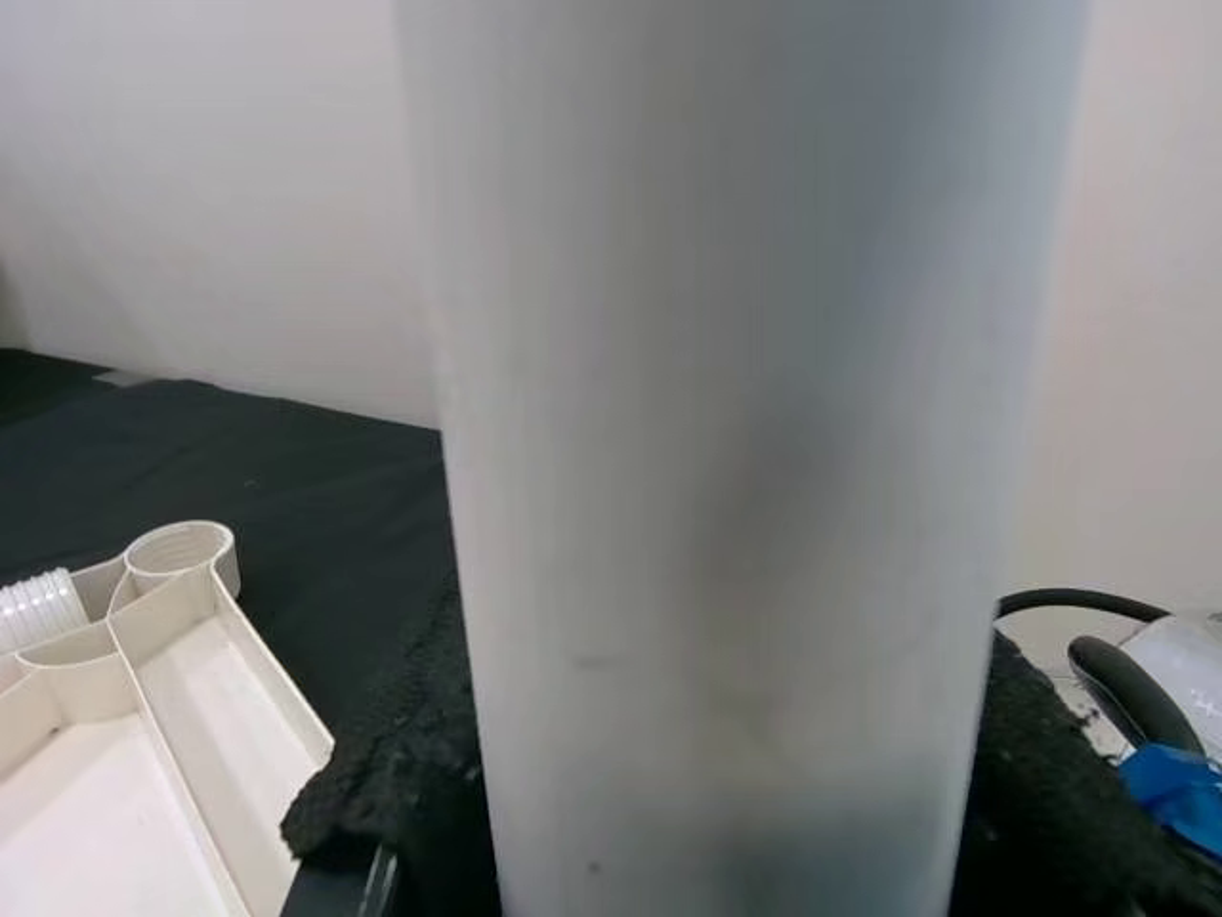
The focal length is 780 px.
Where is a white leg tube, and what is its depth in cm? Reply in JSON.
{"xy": [736, 237], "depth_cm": 4.5}
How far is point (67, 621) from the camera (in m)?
0.377
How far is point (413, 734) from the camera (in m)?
0.063
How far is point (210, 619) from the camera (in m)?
0.406
